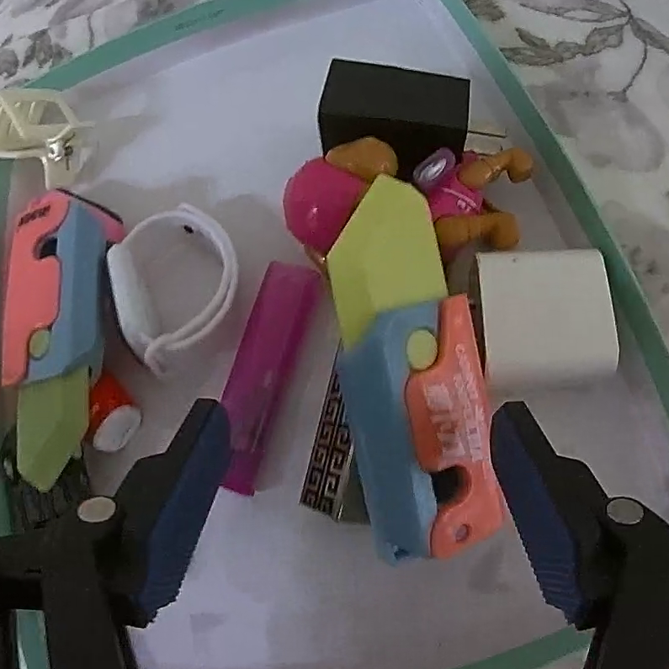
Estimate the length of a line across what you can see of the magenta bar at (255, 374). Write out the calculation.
Real size ≈ 2.0 cm
Edges: (232, 366), (287, 385)
Size in the image = √((287 − 232)² + (385 − 366)²) = 58 px
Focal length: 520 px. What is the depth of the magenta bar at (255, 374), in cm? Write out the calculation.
Depth = focal length × real size / size in the image = 520 × 2.0 / 58 = 17.9 cm
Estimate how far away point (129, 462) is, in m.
0.169
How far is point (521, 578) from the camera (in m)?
0.139
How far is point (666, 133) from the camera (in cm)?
20.1
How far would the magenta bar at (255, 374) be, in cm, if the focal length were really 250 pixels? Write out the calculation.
Depth = focal length × real size / size in the image = 250 × 2.0 / 58 = 8.6 cm
